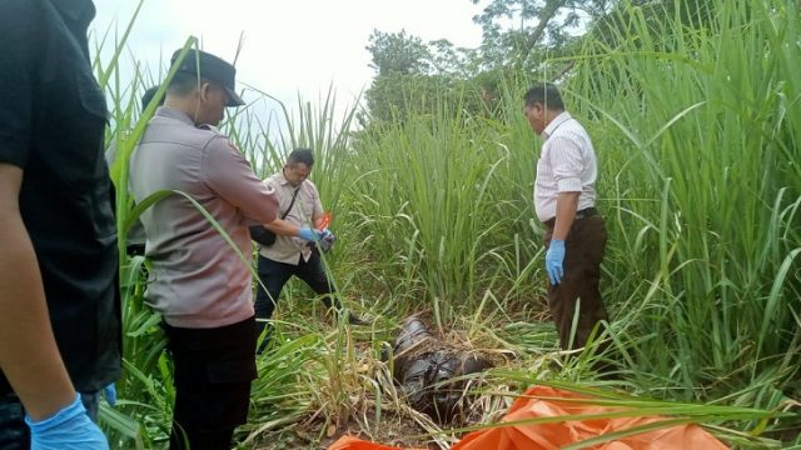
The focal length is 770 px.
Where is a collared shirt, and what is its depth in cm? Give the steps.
Pixel: (185, 231)
Opposite edges: (180, 111), (213, 326)
Apparent span = √((213 − 180)² + (326 − 111)²) = 218 px
True span ≈ 78.7 cm
Distance = focal length × true span / apparent span = 770 × 78.7 / 218 = 278.0 cm
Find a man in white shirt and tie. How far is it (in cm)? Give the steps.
Pixel: (568, 215)
Opposite edges: (548, 83), (583, 345)
Apparent span = √((583 − 548)² + (345 − 83)²) = 264 px
True span ≈ 135.2 cm
Distance = focal length × true span / apparent span = 770 × 135.2 / 264 = 394.3 cm
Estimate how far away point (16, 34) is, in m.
1.77
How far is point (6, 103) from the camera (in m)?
1.74
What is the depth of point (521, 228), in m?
4.91
